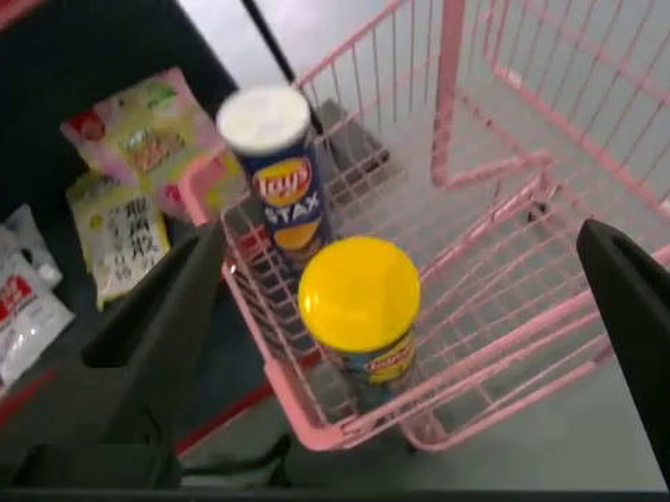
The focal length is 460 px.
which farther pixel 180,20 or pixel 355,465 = pixel 355,465
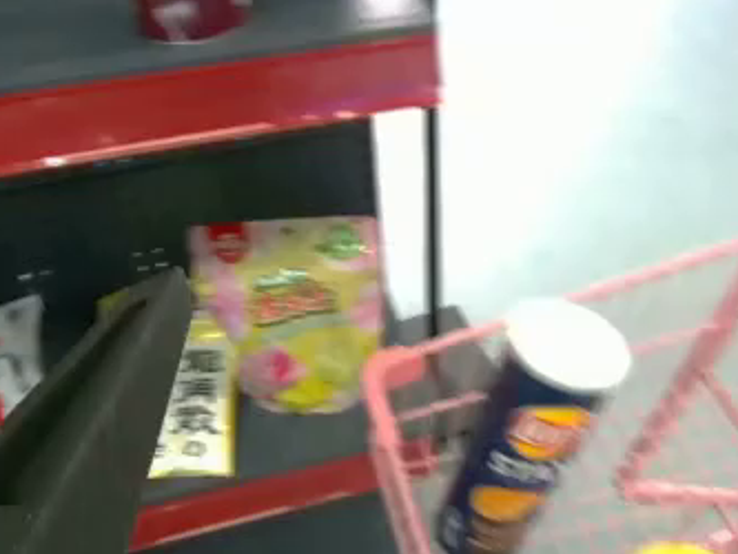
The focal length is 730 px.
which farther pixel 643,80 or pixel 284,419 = pixel 643,80
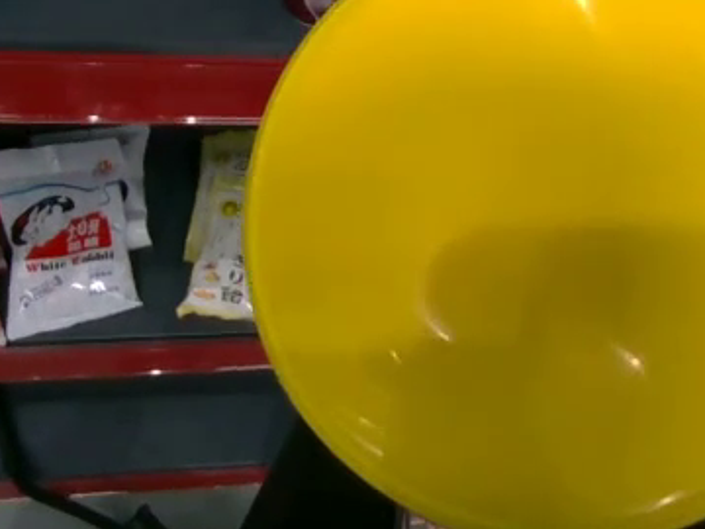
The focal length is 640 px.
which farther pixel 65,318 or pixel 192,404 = pixel 192,404
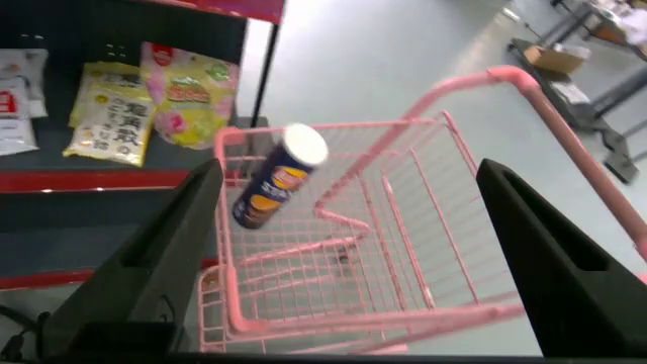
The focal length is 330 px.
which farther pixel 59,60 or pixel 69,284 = pixel 69,284
